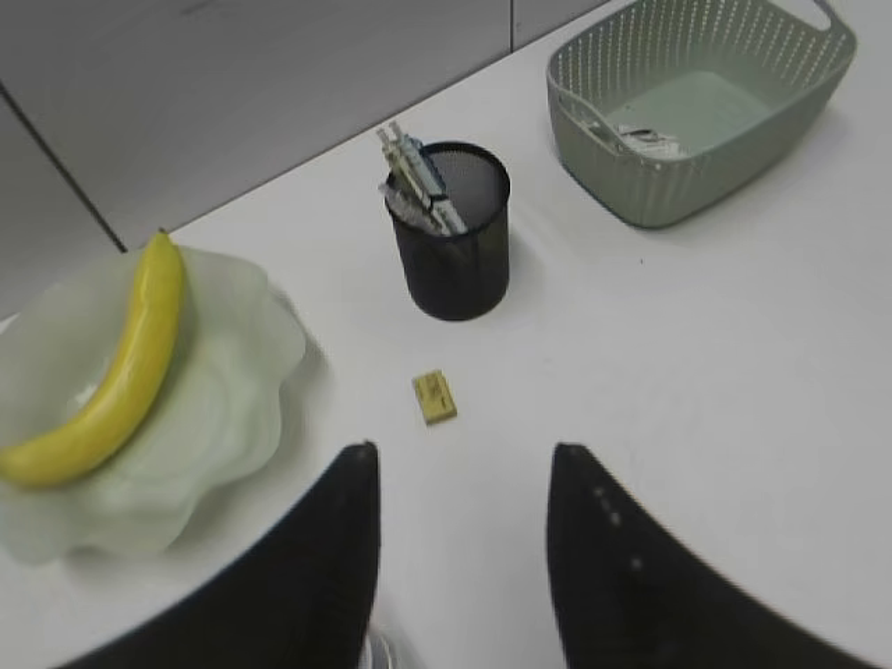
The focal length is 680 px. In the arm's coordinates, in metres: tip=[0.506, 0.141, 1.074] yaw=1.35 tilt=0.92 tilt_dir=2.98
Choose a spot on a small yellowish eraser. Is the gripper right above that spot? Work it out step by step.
Small yellowish eraser: at (432, 389)
Where the gripper would land: (493, 663)
Offset right in the picture ≈ -0.037 m
Offset up in the picture ≈ 0.160 m
Picture right, in the arm's axes = (cos(yaw), sin(yaw)) = (cos(1.35), sin(1.35)) = (0.219, 0.976)
Picture up, in the arm's axes = (-sin(yaw), cos(yaw)) = (-0.976, 0.219)
Move = offset right * picture right + offset up * picture up = -0.037 * (0.219, 0.976) + 0.160 * (-0.976, 0.219) = (-0.164, -0.001) m
New position = tip + move = (0.506, 0.141) + (-0.164, -0.001) = (0.342, 0.140) m
Distance to move = sqrt((-0.164)^2 + (-0.001)^2) = 0.164 m
Lined up (within 0.02 m)? 0.164 >= 0.02, so no
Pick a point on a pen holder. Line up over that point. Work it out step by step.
Pen holder: at (456, 275)
Where the gripper would land: (493, 663)
Offset right in the picture ≈ -0.018 m
Offset up in the picture ≈ 0.221 m
Picture right, in the arm's axes = (cos(yaw), sin(yaw)) = (cos(1.35), sin(1.35)) = (0.219, 0.976)
Picture up, in the arm's axes = (-sin(yaw), cos(yaw)) = (-0.976, 0.219)
Move = offset right * picture right + offset up * picture up = -0.018 * (0.219, 0.976) + 0.221 * (-0.976, 0.219) = (-0.220, 0.031) m
New position = tip + move = (0.506, 0.141) + (-0.220, 0.031) = (0.286, 0.172) m
Distance to move = sqrt((-0.220)^2 + 0.031^2) = 0.222 m
Lined up before the move (within 0.02 m)? 0.222 >= 0.02, so no
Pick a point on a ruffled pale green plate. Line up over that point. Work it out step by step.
Ruffled pale green plate: at (212, 428)
Where the gripper would land: (493, 663)
Offset right in the picture ≈ -0.187 m
Offset up in the picture ≈ 0.140 m
Picture right, in the arm's axes = (cos(yaw), sin(yaw)) = (cos(1.35), sin(1.35)) = (0.219, 0.976)
Picture up, in the arm's axes = (-sin(yaw), cos(yaw)) = (-0.976, 0.219)
Move = offset right * picture right + offset up * picture up = -0.187 * (0.219, 0.976) + 0.140 * (-0.976, 0.219) = (-0.178, -0.152) m
New position = tip + move = (0.506, 0.141) + (-0.178, -0.152) = (0.328, -0.011) m
Distance to move = sqrt((-0.178)^2 + (-0.152)^2) = 0.234 m
Lined up before the move (within 0.02 m)? 0.234 >= 0.02, so no
